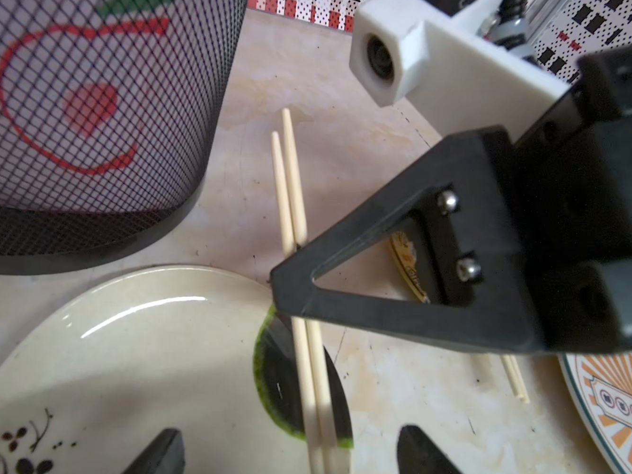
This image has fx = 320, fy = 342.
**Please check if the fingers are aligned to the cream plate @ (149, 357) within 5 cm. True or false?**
False

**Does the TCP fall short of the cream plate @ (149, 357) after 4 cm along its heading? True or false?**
True

